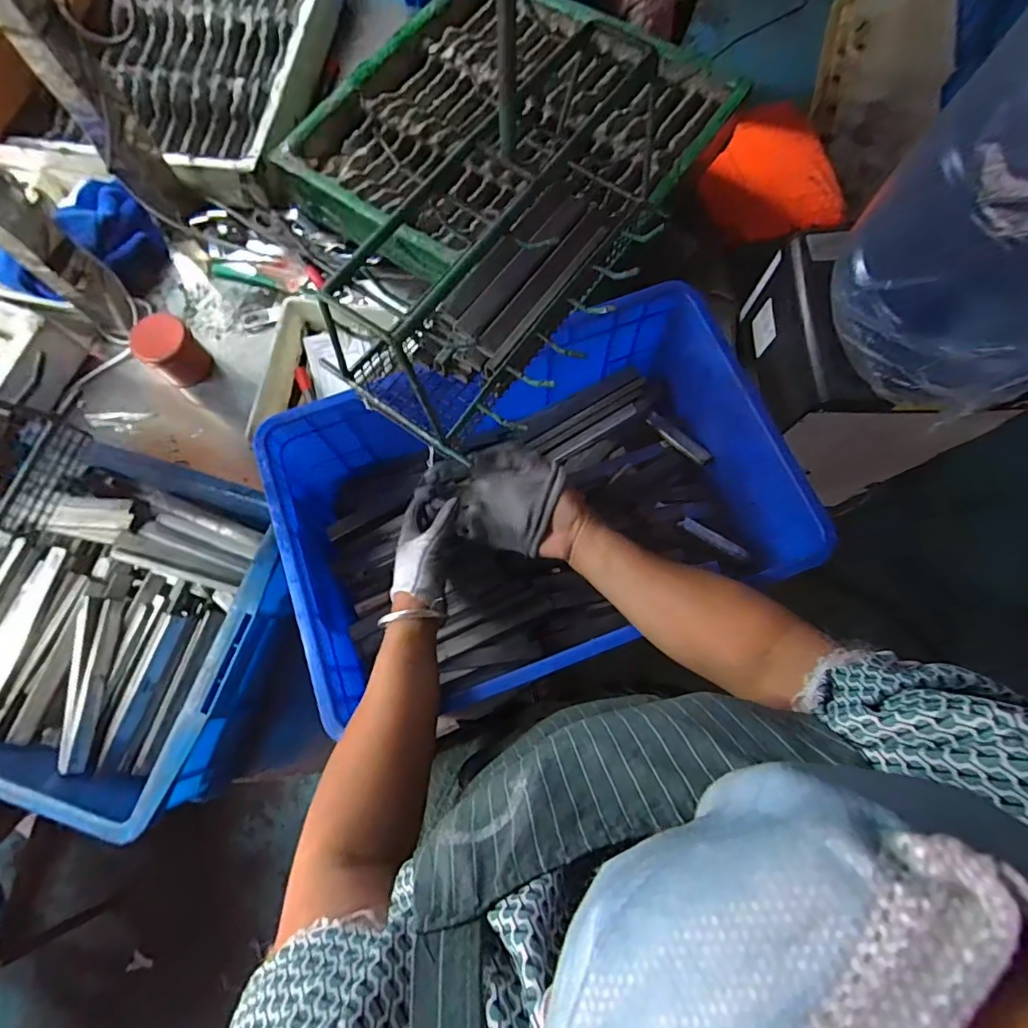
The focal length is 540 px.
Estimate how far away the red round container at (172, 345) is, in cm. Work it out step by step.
Endpoints: (136, 324), (211, 376)
Actual size ≈ 13.6 cm
Apparent size = √((211 - 136)² + (376 - 324)²) = 91 px
Distance = focal length × actual size / apparent size = 540 × 13.6 / 91 = 80.7 cm
